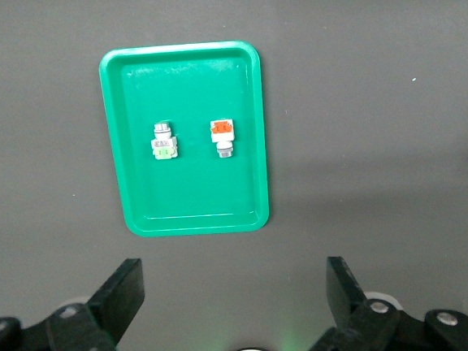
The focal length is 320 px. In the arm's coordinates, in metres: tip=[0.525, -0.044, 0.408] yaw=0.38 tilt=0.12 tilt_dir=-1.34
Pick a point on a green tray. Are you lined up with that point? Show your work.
Green tray: at (189, 86)
Going straight down, the gripper lands at: (253, 150)
Offset right in the picture ~ -0.109 m
Offset up in the picture ~ 0.111 m
Picture right, in the arm's axes = (cos(yaw), sin(yaw)) = (cos(0.38), sin(0.38)) = (0.929, 0.371)
Picture up, in the arm's axes = (-sin(yaw), cos(yaw)) = (-0.371, 0.929)
Move = offset right * picture right + offset up * picture up = -0.109 * (0.929, 0.371) + 0.111 * (-0.371, 0.929) = (-0.142, 0.063) m
Goal = tip + move = (0.525, -0.044) + (-0.142, 0.063) = (0.383, 0.019) m
Length of the move = sqrt((-0.142)**2 + 0.063**2) = 0.155 m
Lined up (within 0.02 m)? 0.155 >= 0.02, so no
